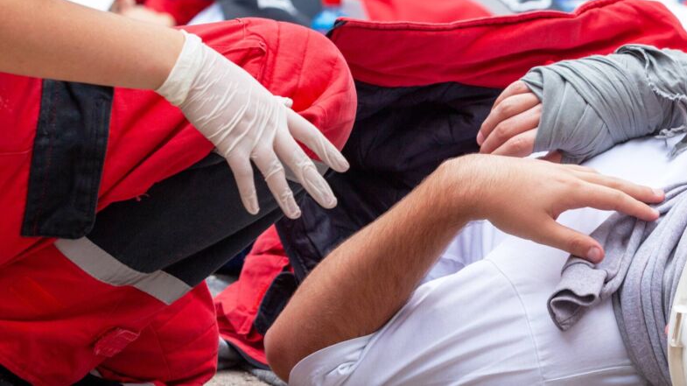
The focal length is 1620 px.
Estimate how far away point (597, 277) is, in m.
1.39
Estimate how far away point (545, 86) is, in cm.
149.4
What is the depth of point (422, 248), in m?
1.40
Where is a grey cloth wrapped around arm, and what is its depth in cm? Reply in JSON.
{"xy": [685, 93], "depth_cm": 154.3}
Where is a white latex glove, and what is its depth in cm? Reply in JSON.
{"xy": [248, 126], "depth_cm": 136.4}
